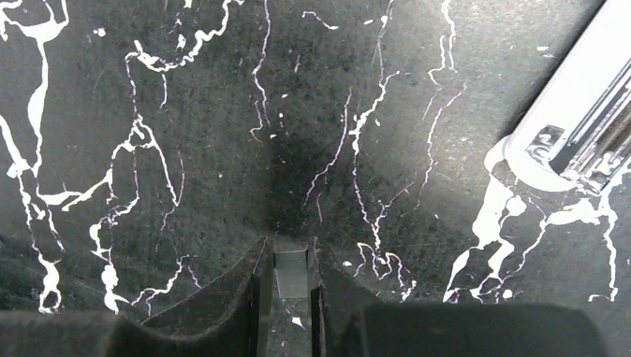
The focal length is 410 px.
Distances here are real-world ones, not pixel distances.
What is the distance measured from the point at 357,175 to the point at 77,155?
123 millimetres

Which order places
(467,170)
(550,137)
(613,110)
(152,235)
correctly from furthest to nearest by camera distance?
(152,235) → (467,170) → (550,137) → (613,110)

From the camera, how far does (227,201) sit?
0.177 m

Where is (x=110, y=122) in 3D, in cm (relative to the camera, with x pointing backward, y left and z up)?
(-16.9, 8.6, 2.3)

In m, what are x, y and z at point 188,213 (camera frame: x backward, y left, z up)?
(-0.181, 0.057, -0.016)

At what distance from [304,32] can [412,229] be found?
90 millimetres

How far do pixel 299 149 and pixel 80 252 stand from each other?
125 mm

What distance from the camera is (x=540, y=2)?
0.442 feet

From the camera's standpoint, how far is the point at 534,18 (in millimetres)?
137

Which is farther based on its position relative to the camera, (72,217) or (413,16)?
(72,217)

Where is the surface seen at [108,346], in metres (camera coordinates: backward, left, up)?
(-0.036, 0.019, -0.015)

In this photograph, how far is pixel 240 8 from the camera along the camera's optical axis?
0.481ft

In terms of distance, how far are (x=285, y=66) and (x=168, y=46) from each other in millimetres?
45

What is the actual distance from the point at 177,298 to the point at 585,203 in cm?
18.8

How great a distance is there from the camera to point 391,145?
159 millimetres

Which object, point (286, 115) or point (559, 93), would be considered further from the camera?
point (286, 115)

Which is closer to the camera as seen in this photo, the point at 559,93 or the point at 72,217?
the point at 559,93

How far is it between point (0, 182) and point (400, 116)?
18.5 centimetres

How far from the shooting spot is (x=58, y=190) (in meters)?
0.185

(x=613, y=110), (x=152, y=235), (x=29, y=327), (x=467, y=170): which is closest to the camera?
(x=29, y=327)

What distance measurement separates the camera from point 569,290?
0.173 metres

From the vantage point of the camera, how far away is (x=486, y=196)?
0.532 ft

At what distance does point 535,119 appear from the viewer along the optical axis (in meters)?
0.140
